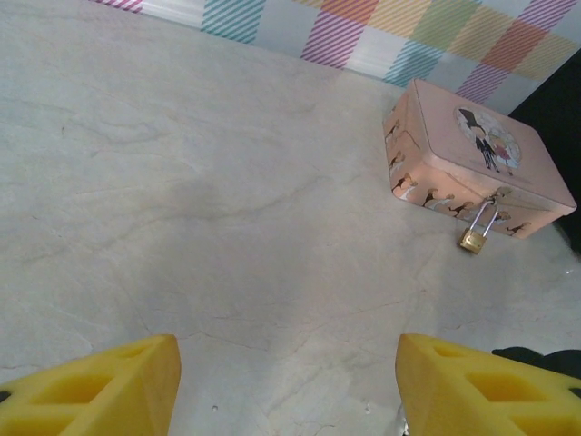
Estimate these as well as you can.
The distance between the lens and the spot at pixel (99, 168) is thirty-six centimetres.
The photo places the tin at pixel (471, 150) at a depth of forty-seven centimetres.
Comparing the spot at pixel (166, 168) with the spot at pixel (100, 220), the nearer to the camera is the spot at pixel (100, 220).
Measured from the camera, the table at pixel (363, 263) is forty-one centimetres away.
Looking at the spot at pixel (483, 68) and the spot at pixel (154, 144), the camera sits closer to the spot at pixel (154, 144).
From the viewpoint of this photo, the spot at pixel (68, 127) is thirty-seven centimetres away.
